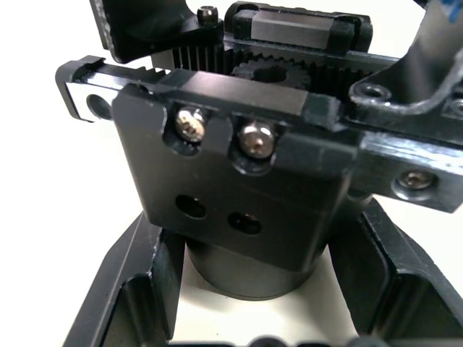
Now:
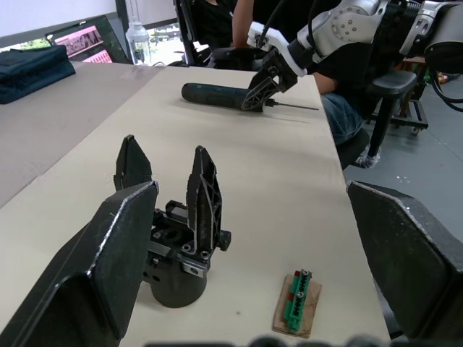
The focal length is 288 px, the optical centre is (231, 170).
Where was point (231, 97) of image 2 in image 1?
out of view
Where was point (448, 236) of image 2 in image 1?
on the gripper
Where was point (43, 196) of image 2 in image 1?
out of view
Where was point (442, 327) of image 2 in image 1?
on the gripper
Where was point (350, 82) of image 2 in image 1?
out of view
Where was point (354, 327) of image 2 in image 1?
out of view
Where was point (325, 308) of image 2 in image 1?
out of view
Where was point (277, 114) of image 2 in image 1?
out of view
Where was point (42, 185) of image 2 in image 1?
out of view
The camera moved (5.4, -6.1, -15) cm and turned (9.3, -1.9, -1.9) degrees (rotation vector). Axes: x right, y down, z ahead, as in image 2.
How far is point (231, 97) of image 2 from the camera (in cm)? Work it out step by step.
Same point in image 1: out of view, so can't triangulate
Depth by eye ≈ 51.7 cm
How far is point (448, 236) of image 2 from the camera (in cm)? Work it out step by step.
Same point in image 1: it moves with the camera, so can't triangulate
Depth by eye ≈ 6.5 cm
